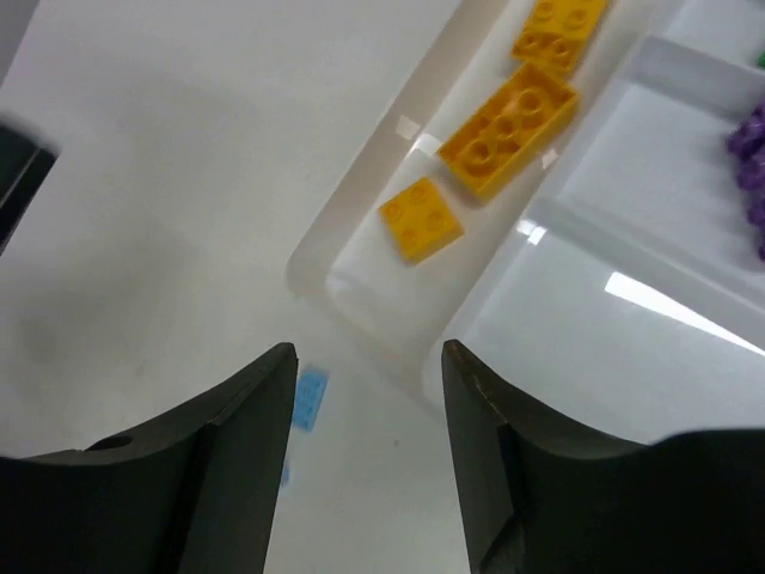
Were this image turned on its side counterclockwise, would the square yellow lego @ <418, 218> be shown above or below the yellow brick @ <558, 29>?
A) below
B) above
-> A
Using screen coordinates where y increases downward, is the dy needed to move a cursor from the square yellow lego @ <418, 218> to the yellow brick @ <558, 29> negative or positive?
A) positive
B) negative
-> B
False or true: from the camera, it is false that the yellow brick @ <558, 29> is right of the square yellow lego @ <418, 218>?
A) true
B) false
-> B
